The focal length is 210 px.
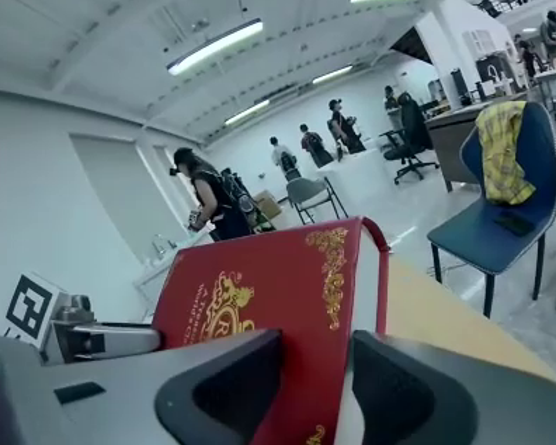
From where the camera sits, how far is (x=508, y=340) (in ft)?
0.775

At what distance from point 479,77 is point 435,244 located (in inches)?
171.80

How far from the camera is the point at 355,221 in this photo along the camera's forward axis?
115 millimetres

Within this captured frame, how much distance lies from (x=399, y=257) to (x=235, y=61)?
3.866 meters

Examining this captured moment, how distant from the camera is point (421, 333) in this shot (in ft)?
1.320

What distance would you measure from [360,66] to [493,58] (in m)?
3.143

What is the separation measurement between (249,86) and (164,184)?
9.232 feet

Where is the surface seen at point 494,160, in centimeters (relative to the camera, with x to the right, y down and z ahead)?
(81.0, -25.1, 53.5)

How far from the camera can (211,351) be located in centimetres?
8.2

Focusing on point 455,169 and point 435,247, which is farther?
point 455,169

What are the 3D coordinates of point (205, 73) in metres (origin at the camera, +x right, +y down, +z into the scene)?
(-1.273, -2.410, 3.120)

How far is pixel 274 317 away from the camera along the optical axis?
120mm

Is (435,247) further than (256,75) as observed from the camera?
No

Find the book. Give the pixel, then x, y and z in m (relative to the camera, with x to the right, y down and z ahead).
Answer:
(266,308), at (-0.008, 0.052, 0.125)

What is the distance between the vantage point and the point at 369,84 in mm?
4503

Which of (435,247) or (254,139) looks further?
(254,139)

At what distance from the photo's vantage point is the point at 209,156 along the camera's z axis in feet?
16.790

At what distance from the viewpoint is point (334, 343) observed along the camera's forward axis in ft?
0.320
